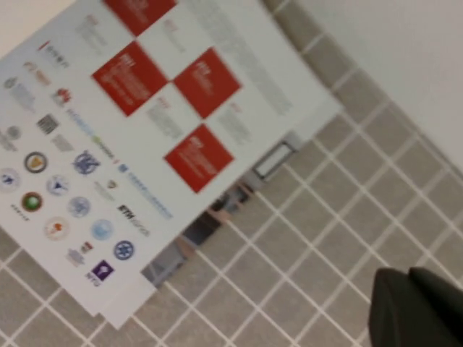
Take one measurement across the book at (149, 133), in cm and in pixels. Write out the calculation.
True size ≈ 20.9 cm
Endpoints: (42, 26), (214, 199)
Apparent size = √((214 - 42)² + (199 - 26)²) = 244 px
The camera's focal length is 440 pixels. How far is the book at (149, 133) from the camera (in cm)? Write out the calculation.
Depth = focal length · true size / apparent size = 440 · 20.9 / 244 = 37.7 cm
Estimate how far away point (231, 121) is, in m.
0.406
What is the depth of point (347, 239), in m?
0.442
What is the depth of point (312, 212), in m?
0.437
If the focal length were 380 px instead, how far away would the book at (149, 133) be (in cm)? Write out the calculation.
Depth = focal length · true size / apparent size = 380 · 20.9 / 244 = 32.5 cm
